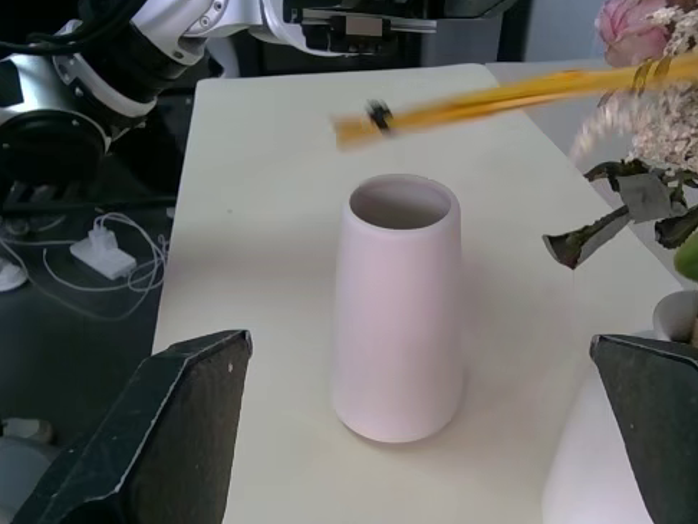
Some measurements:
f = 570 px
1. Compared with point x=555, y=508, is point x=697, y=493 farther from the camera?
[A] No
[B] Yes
A
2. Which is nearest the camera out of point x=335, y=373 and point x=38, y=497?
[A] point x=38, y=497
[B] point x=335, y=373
A
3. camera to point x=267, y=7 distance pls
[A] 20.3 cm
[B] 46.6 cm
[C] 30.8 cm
C
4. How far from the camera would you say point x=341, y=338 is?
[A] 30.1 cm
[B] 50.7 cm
A
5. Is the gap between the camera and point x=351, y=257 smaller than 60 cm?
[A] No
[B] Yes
B
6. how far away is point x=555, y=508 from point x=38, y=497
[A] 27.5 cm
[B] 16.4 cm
A
